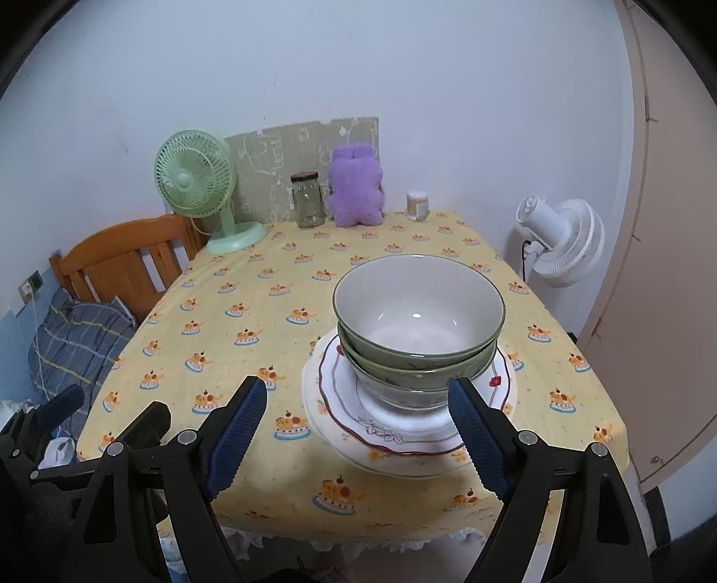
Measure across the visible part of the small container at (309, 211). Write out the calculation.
True size: about 7.2 cm
Edge pixels: (293, 201), (322, 197)
Size in the image = sqrt((322 - 293)^2 + (201 - 197)^2) = 29 px
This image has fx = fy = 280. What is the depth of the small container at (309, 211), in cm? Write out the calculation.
Depth = focal length * true size / size in the image = 280 * 7.2 / 29 = 69.5 cm
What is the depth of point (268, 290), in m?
0.458
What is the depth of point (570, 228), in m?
0.578
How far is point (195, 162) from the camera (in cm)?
43.8
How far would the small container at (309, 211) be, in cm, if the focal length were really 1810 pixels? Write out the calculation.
Depth = focal length * true size / size in the image = 1810 * 7.2 / 29 = 449.4 cm
